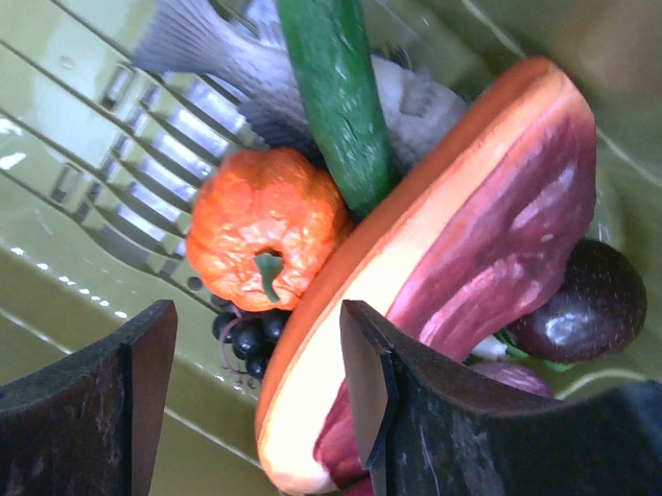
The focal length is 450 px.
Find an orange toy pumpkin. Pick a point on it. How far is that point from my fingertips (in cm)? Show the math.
Where the fingertips would meet: at (259, 309), depth ≈ 14.9 cm
Orange toy pumpkin: at (272, 223), depth ≈ 19.2 cm
Ahead = object depth - fingertip depth = 19.2 - 14.9 = 4.3 cm
Right of the fingertips ≈ 0.3 cm
Down from the fingertips ≈ -3.1 cm
Total distance = √(ahead² + right² + down²) = √(4.3² + 0.3² + (-3.1)²) = 5.3 cm
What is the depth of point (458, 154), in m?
0.155
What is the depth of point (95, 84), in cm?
22.8
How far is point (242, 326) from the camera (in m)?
0.250
